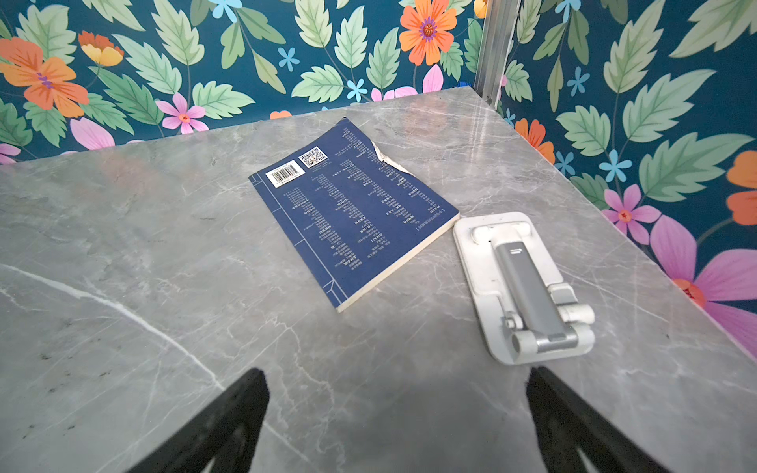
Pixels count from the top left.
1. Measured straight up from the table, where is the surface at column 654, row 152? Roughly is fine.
about 23mm
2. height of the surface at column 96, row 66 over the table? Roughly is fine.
about 82mm
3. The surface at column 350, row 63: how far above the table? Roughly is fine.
about 49mm
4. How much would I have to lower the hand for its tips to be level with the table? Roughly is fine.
about 75mm
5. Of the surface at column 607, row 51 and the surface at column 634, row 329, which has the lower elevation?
the surface at column 634, row 329
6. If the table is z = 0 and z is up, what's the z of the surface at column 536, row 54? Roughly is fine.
about 49mm
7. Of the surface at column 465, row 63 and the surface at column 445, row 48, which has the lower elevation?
the surface at column 465, row 63
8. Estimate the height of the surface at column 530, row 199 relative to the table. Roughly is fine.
about 0mm
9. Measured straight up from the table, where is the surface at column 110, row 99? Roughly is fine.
about 48mm
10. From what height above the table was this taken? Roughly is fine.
about 178mm
